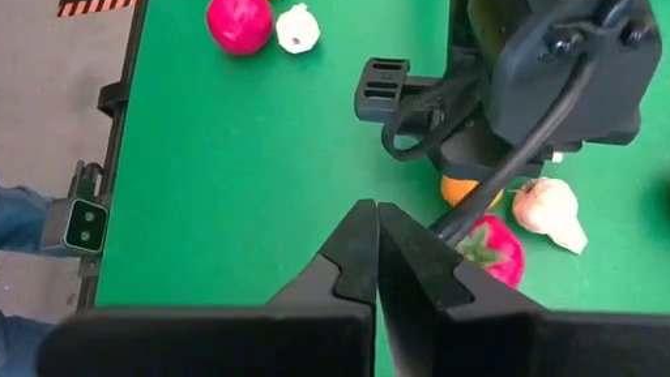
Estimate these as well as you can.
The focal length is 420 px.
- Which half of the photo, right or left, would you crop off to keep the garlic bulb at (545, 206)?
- Left
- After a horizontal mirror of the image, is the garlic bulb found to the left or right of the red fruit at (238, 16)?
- Left
